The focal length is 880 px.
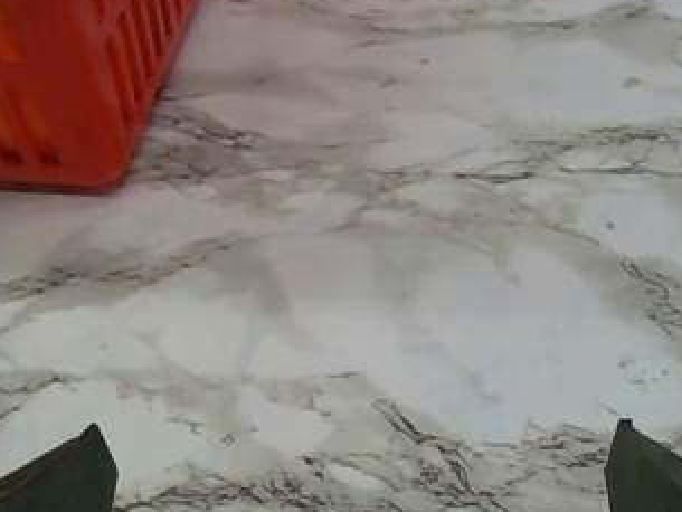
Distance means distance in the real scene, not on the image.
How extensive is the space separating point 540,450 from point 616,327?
0.055 metres

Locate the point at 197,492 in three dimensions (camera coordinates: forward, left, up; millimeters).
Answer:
(262, 43, -72)

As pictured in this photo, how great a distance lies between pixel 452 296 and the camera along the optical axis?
30.5 centimetres

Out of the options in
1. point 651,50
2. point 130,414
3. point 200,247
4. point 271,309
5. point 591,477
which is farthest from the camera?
point 651,50

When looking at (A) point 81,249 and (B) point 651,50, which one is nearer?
(A) point 81,249

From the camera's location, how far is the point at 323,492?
25.9 centimetres

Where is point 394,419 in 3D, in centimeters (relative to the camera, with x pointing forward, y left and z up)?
(27.4, -1.7, -5.2)

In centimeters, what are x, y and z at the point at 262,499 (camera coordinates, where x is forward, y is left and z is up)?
(25.9, 2.3, -7.3)

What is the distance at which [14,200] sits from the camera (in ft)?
1.163

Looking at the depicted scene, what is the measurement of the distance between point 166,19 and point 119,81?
59mm

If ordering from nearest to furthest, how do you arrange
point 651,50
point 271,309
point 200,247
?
point 271,309, point 200,247, point 651,50

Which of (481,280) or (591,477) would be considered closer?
(591,477)

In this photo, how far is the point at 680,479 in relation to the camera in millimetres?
114

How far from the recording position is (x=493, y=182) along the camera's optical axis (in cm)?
34.2

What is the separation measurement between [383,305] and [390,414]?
44 millimetres

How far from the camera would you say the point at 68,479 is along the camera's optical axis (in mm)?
131

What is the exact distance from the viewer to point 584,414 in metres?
0.269

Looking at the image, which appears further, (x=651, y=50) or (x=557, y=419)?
(x=651, y=50)

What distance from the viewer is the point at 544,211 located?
0.329m

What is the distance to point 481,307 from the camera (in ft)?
0.989

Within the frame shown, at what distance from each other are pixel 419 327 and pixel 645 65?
172mm

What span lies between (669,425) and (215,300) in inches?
6.23

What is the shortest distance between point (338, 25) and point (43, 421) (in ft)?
0.743
